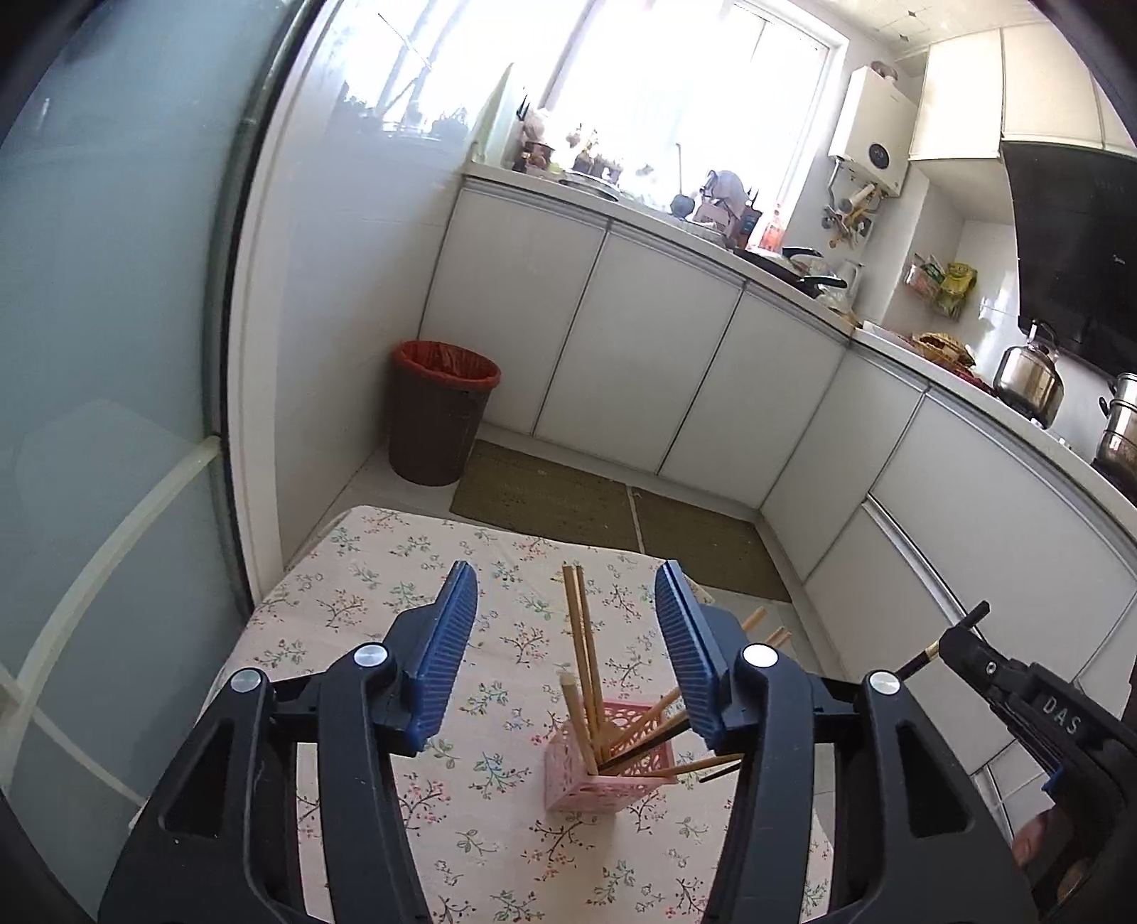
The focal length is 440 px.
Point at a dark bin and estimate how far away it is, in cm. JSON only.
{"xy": [444, 383], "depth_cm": 91.2}
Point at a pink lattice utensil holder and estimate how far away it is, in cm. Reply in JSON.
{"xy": [570, 790], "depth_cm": 26.1}
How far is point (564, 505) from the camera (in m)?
1.196
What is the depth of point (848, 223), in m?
1.347
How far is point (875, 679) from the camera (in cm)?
6.6
